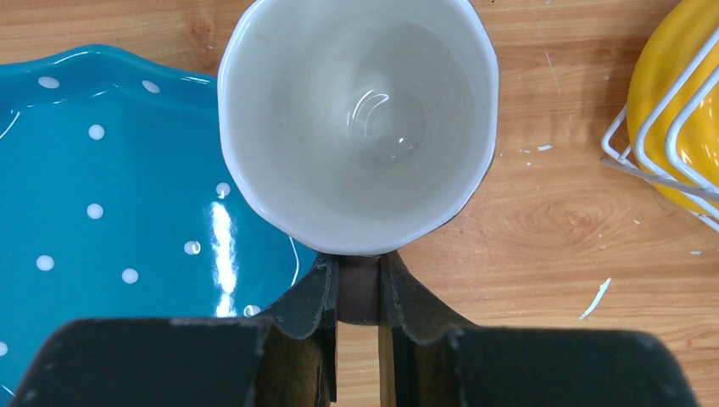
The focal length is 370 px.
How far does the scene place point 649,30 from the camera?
21.3cm

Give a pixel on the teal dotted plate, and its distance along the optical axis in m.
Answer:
[102, 195], 0.173 m

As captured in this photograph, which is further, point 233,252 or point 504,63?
point 504,63

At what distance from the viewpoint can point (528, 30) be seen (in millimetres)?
211

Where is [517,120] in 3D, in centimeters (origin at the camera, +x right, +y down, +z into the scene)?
(9.1, -5.2, 21.9)

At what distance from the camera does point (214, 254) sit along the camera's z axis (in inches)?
7.15

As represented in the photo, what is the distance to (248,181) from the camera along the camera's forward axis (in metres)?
0.10

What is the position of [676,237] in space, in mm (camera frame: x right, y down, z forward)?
(200, 20, 233)

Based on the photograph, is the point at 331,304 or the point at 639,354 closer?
the point at 639,354

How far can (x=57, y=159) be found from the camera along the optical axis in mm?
169

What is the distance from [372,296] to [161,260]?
0.390 ft

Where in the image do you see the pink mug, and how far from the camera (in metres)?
(356, 119), 0.152 metres

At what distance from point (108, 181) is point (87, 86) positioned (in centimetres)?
4.3

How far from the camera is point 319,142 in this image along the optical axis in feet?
0.45

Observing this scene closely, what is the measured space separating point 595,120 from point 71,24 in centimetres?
30.8

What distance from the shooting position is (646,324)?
0.794ft

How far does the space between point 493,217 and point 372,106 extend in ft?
0.39

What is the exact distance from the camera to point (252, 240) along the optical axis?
18.2 centimetres

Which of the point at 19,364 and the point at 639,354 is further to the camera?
the point at 19,364
